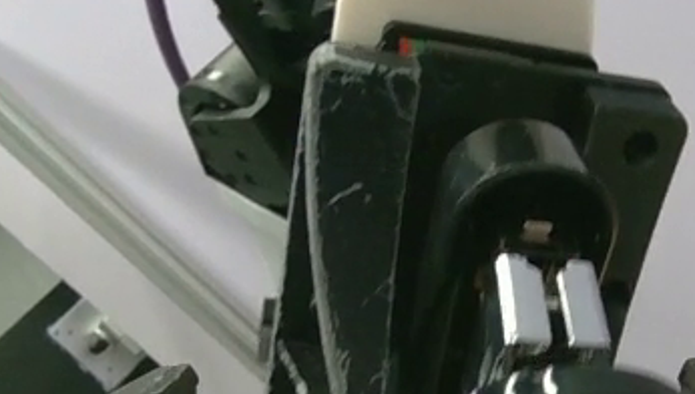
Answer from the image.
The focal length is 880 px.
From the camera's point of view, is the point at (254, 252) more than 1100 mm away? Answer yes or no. no
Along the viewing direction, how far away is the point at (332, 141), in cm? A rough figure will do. 18 cm
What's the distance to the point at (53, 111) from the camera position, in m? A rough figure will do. 0.84 m
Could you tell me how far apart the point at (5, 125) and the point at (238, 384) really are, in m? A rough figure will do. 0.43 m
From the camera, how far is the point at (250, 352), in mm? 839 mm
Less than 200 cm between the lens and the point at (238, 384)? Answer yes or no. yes
